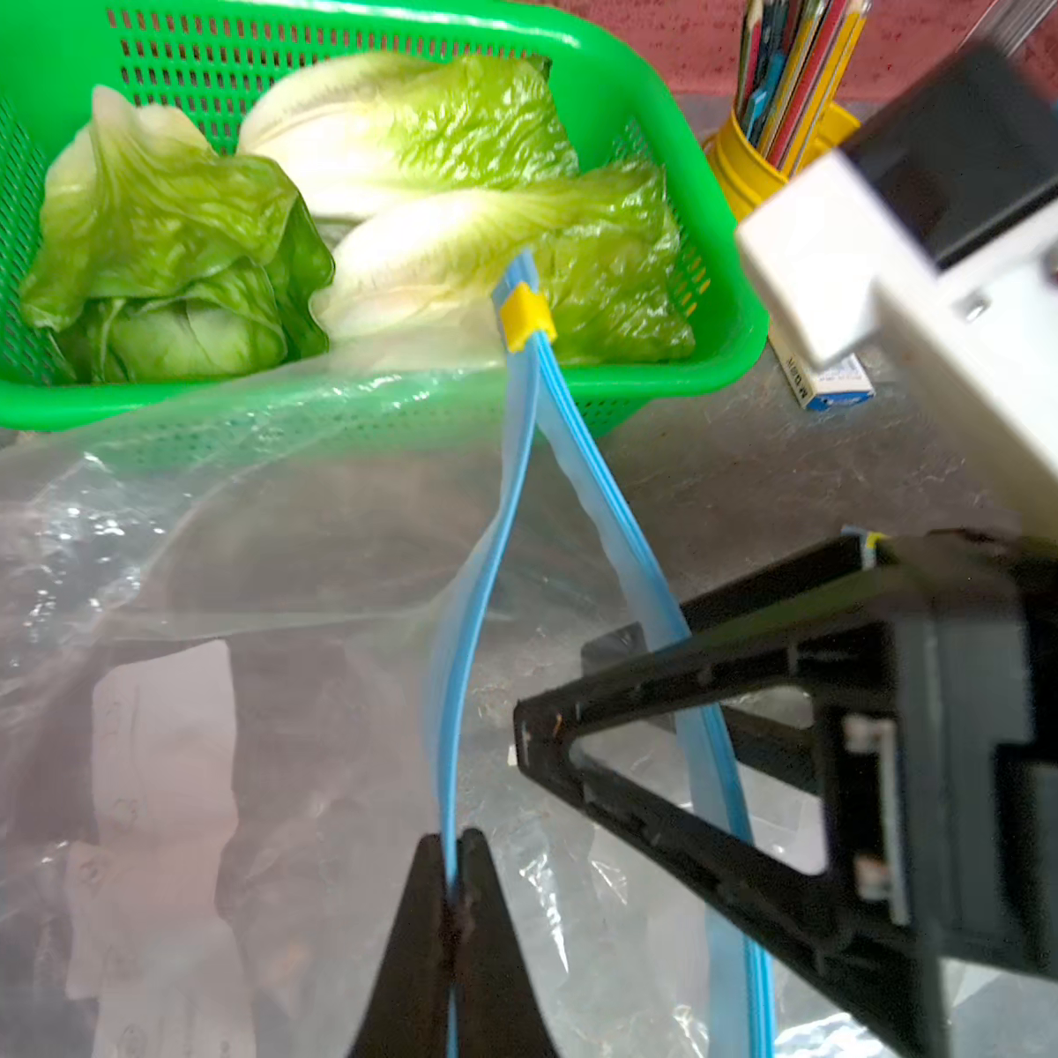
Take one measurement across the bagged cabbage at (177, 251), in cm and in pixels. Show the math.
Real span ≈ 12.5 cm
Opposite edges: (40, 221), (324, 285)
Span in the image = √((324 − 40)² + (285 − 221)²) = 291 px
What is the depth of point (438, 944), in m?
0.071
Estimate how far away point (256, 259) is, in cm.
23.9
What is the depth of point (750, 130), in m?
0.316
